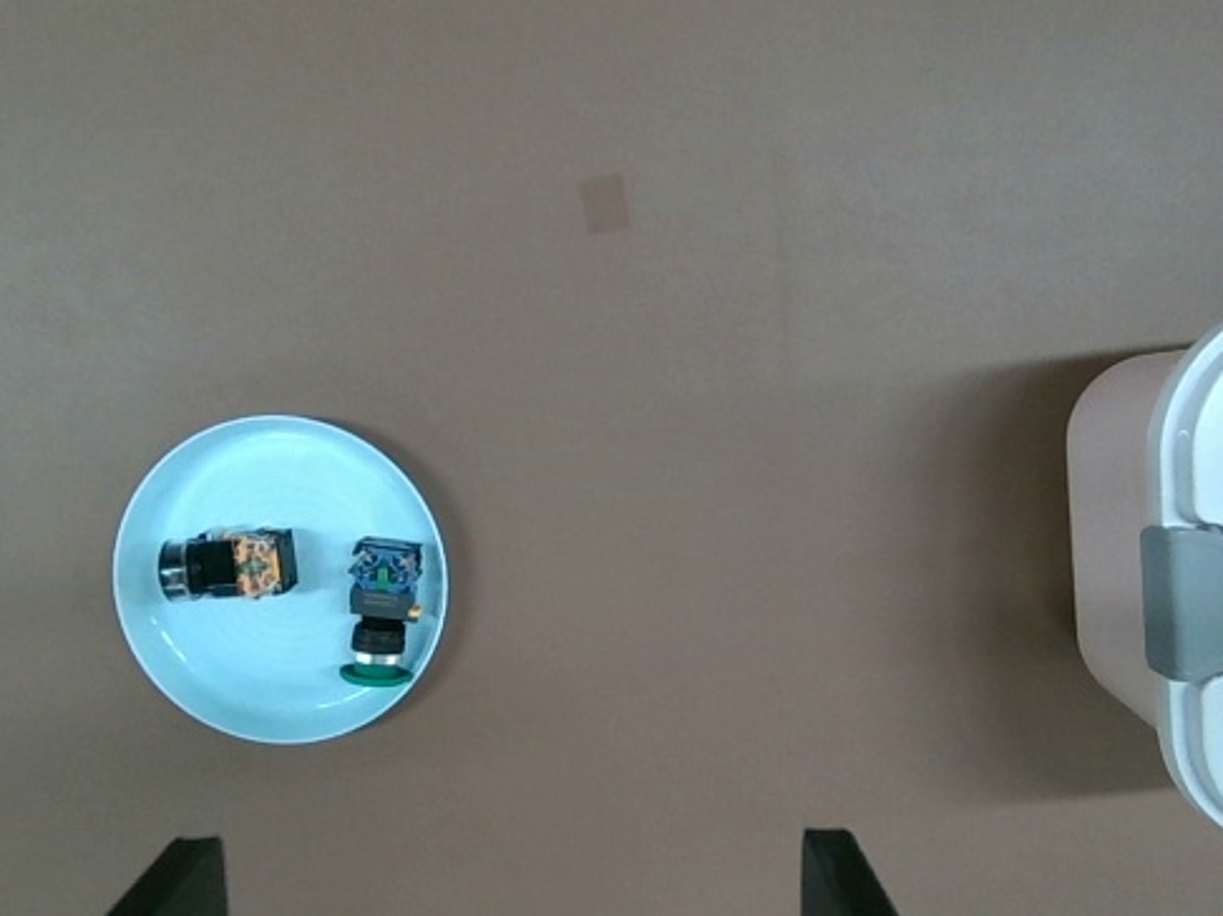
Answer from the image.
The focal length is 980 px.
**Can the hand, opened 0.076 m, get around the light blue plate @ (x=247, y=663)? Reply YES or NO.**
NO

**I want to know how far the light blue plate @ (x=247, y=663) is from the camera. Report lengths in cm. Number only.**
55.2

